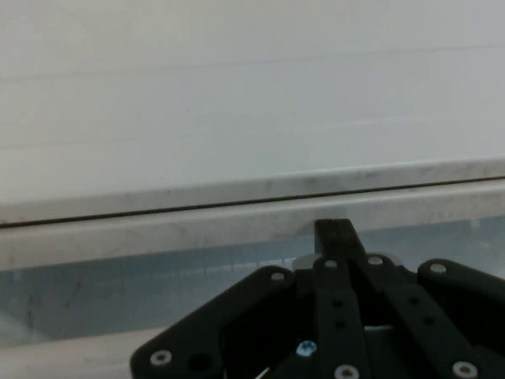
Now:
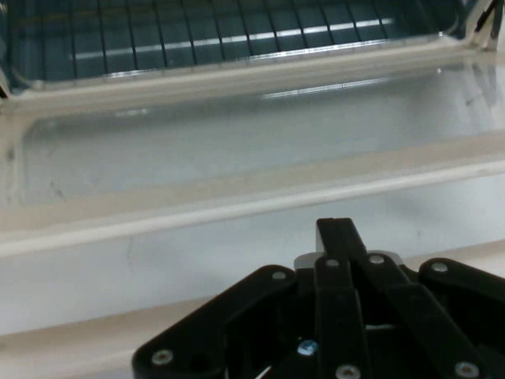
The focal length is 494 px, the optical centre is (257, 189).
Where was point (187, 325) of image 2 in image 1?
on the gripper
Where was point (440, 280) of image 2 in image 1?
on the gripper
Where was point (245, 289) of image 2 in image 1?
on the gripper
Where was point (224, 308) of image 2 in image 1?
on the gripper
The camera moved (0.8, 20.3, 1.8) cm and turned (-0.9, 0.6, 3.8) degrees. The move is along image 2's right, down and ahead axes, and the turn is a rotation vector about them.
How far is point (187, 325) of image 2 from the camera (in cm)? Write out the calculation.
Match in image 1: it moves with the camera, so can't triangulate
Depth: about 12.0 cm
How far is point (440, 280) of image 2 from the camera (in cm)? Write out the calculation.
Match in image 1: it moves with the camera, so can't triangulate
Depth: about 14.0 cm
